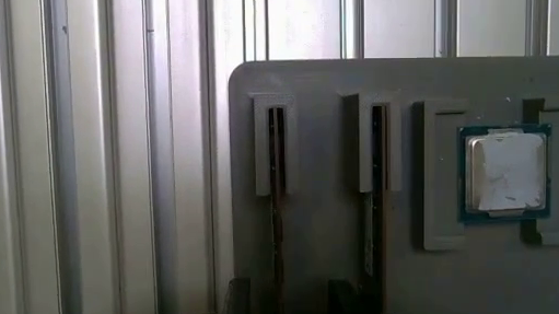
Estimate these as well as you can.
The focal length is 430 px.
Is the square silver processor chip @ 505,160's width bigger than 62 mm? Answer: no
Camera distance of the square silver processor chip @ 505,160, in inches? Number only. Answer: 6.4
